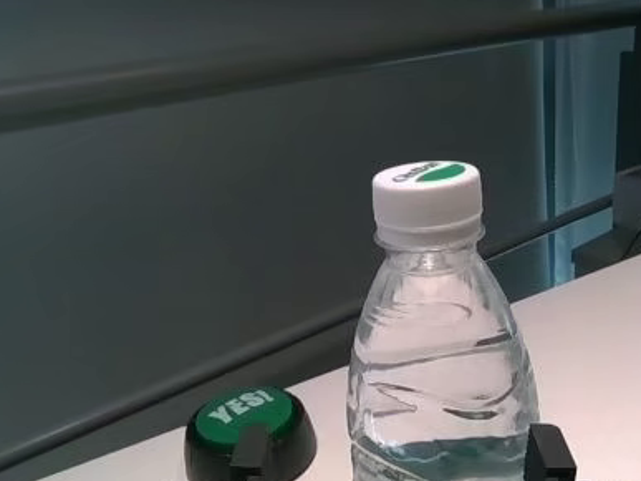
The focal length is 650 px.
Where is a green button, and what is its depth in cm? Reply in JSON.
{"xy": [226, 415], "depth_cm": 42.3}
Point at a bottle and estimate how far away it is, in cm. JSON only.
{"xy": [443, 408], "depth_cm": 19.2}
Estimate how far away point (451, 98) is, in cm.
127.0
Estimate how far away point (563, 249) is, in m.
1.606
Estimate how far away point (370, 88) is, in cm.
114.4
